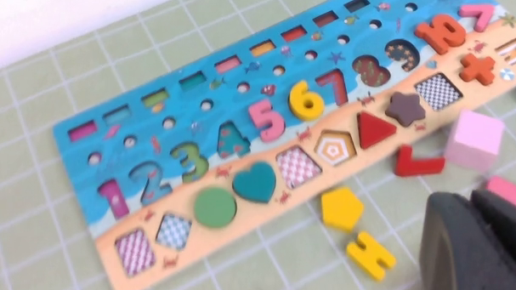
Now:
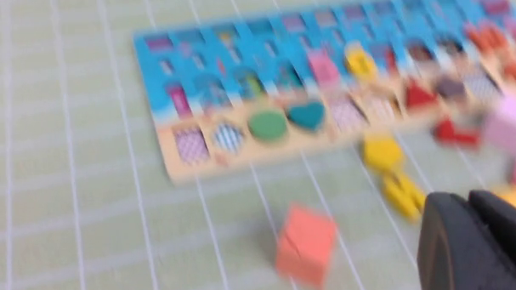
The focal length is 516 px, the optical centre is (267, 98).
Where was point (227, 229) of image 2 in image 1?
out of view
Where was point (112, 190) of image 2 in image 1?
out of view
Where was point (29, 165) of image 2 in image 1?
out of view
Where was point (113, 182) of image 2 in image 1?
out of view
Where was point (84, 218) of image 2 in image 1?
out of view
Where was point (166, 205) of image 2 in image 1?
out of view
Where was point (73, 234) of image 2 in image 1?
out of view
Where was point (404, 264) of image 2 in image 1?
out of view
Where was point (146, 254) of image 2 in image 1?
out of view
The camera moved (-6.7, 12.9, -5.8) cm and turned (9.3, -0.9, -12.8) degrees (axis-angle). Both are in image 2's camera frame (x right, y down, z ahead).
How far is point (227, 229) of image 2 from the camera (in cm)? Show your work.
In image 1: out of view, so can't triangulate
Depth by eye: about 39.1 cm
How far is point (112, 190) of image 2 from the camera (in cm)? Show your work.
In image 1: out of view, so can't triangulate
Depth by eye: about 40.5 cm
